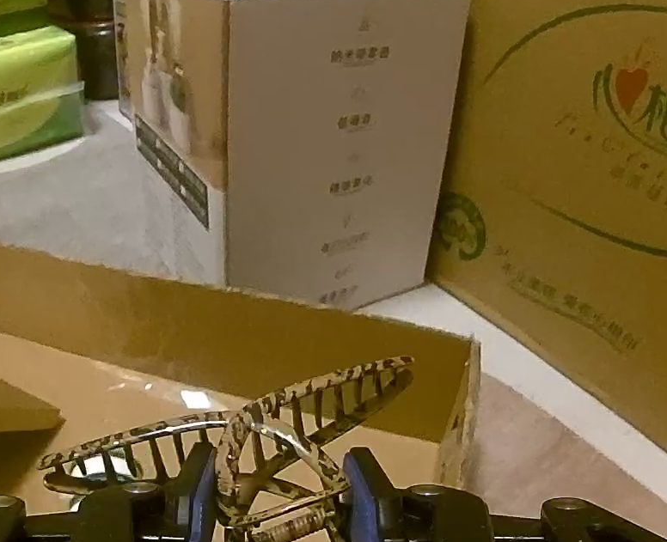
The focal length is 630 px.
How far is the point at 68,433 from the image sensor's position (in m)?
0.269

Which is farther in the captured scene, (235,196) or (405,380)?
(235,196)

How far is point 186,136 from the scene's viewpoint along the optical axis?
29.1cm

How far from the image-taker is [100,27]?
1.846ft

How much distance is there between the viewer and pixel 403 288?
38.2cm

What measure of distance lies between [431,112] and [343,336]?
13.0cm

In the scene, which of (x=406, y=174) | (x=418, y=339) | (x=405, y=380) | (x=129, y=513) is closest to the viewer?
(x=129, y=513)

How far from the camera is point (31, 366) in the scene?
0.300 m

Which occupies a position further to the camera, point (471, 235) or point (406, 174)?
point (471, 235)

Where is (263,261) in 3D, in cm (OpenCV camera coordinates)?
(-3.4, -0.5, 30.8)

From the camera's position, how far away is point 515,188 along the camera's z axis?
32.2 centimetres

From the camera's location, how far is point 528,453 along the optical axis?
11.25 inches

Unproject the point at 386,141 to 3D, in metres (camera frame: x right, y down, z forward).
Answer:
(0.026, -0.064, 0.313)

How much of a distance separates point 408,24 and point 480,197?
0.105m

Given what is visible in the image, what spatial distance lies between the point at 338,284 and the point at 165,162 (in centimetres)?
11.3

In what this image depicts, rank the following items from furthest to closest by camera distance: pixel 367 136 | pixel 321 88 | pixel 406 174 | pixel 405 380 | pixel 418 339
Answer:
1. pixel 406 174
2. pixel 367 136
3. pixel 321 88
4. pixel 418 339
5. pixel 405 380

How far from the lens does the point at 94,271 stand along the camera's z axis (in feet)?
0.897

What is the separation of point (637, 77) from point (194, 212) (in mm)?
215

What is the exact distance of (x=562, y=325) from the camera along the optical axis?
0.325 metres

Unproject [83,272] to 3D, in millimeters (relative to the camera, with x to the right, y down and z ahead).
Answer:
(-112, 0, 276)

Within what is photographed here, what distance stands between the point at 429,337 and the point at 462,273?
0.130 m

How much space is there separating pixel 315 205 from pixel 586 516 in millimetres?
239
